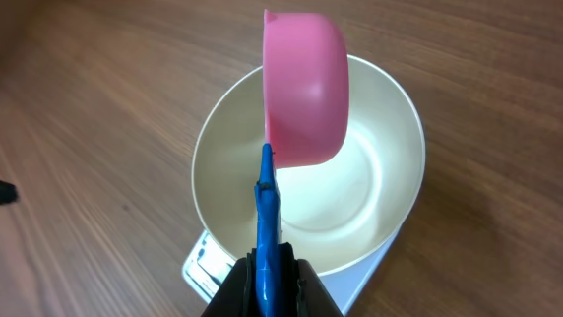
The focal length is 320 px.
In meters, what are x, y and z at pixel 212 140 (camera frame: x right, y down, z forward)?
(-0.058, -0.015, 0.264)

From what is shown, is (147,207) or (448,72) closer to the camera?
(448,72)

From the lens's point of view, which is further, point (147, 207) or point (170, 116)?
point (170, 116)

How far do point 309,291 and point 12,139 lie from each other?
0.67 meters

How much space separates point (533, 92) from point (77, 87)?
0.61 m

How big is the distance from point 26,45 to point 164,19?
0.36m

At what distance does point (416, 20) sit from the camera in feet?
1.13

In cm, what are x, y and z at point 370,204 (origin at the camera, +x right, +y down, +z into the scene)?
(7.0, 3.6, 25.4)

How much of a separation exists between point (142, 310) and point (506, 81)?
0.43 metres

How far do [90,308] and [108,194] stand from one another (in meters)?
0.14

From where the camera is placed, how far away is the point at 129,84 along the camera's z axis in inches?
18.68

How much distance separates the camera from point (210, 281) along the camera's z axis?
30.4 cm

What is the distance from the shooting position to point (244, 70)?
404 mm

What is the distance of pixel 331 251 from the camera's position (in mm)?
242

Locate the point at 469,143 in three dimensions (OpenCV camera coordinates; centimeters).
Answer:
(16.6, -1.3, 28.4)

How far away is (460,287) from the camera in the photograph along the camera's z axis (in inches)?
9.85

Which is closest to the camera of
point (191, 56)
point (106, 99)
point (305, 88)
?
point (305, 88)

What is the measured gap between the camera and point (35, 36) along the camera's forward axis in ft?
2.07

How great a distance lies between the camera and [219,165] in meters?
0.27

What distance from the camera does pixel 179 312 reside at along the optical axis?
32.3cm

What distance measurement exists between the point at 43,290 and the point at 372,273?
0.41 meters

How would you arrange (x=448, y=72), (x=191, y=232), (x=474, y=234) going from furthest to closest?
(x=191, y=232)
(x=448, y=72)
(x=474, y=234)

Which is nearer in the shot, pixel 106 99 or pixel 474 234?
pixel 474 234
